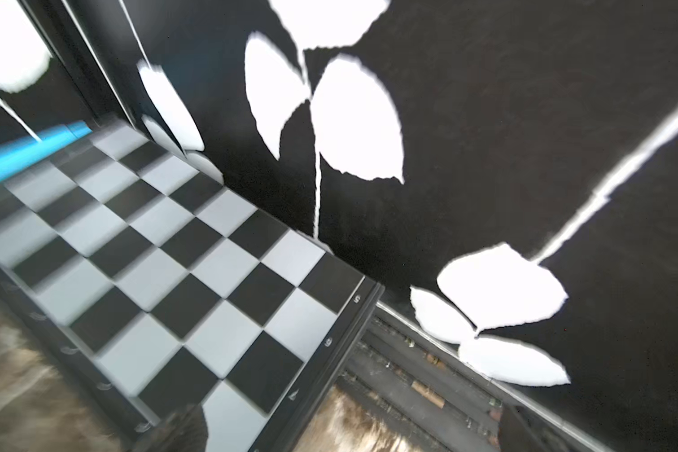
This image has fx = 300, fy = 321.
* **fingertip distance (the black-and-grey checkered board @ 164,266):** 21.7 cm.
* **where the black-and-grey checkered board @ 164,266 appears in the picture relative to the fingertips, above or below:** Above.
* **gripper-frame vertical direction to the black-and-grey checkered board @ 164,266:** Down.
